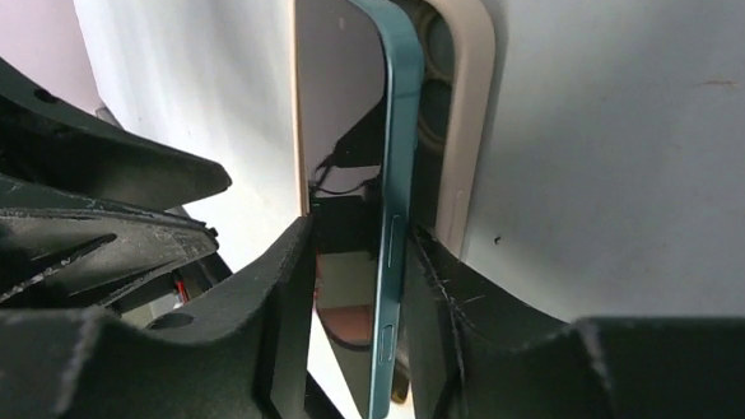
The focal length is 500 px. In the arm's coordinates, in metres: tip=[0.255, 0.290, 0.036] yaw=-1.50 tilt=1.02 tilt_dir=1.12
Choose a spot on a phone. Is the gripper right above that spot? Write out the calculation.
Phone: pixel (358, 50)
Spot straight below the gripper: (358, 224)
Gap right in the picture ≈ 0.005 m
Gap up in the picture ≈ 0.053 m
Picture right, in the arm's axes = (cos(yaw), sin(yaw)) = (cos(-1.50), sin(-1.50)) = (0.071, -0.997)
Picture up, in the arm's axes = (-sin(yaw), cos(yaw)) = (0.997, 0.071)
Move = gap right × picture right + gap up × picture up = 0.005 × (0.071, -0.997) + 0.053 × (0.997, 0.071) = (0.053, -0.001) m
Target = tip + move = (0.255, 0.290) + (0.053, -0.001) = (0.308, 0.289) m
Distance to move = √(0.053² + (-0.001)²) = 0.053 m
Lined up (within 0.02 m)? 0.053 ≥ 0.02, so no
